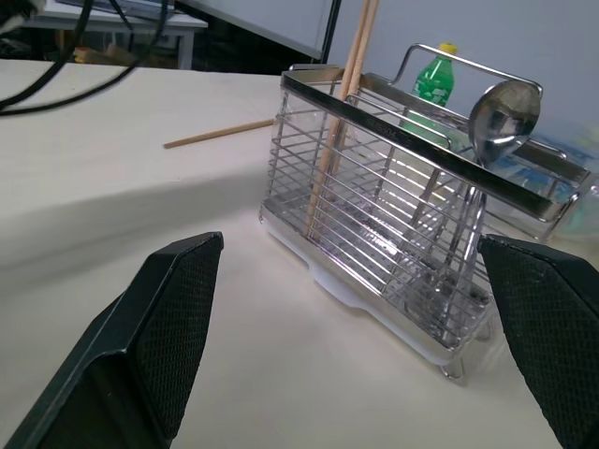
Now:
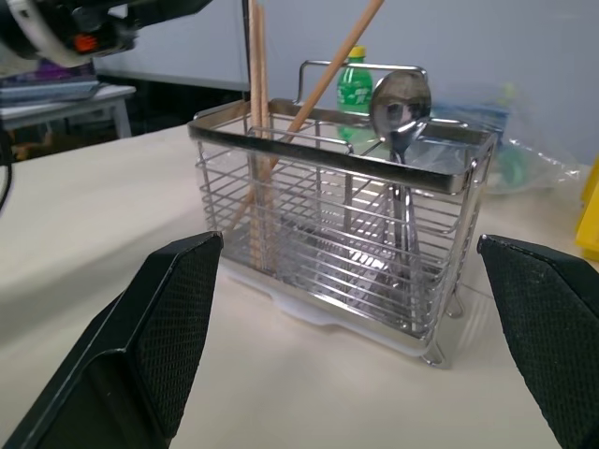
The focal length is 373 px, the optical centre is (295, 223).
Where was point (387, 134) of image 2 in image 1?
[481, 141]
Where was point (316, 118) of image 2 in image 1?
[407, 105]
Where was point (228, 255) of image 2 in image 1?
[278, 213]
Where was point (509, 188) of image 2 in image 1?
[560, 233]
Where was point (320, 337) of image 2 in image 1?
[345, 317]
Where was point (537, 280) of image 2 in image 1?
on the gripper
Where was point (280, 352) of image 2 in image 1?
[304, 319]
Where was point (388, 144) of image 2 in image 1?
[478, 152]
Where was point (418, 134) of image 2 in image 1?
[511, 151]
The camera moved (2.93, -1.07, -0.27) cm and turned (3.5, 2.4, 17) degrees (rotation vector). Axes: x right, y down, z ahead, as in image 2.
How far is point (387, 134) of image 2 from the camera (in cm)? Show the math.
Match in image 1: (481, 141)
Lens distortion: small
Corrected for the turn = (481, 141) rotated by (-3.5, -2.4, -17) degrees = (432, 119)
Shift in x = 432 - 387 = 45 px
Pixels from centre = 432 - 295 = 137 px
Depth = (focal length * move right - pixels from centre * move ahead) / shift = (373 * 2.93 - 137 * (-0.27)) / 45 = (1092.89 - (-36.99)) / 45 = 1129.88 / 45 = 25.1 cm
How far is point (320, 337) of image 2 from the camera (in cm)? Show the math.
Match in image 1: (345, 317)
Lens distortion: small
Corrected for the turn = (345, 317) rotated by (-3.5, -2.4, -17) degrees = (359, 324)
Shift in x = 359 - 320 = 39 px
Pixels from centre = 359 - 295 = 64 px
Depth = (focal length * move right - pixels from centre * move ahead) / shift = (373 * 2.93 - 64 * (-0.27)) / 39 = (1092.89 - (-17.28)) / 39 = 1110.17 / 39 = 28.5 cm
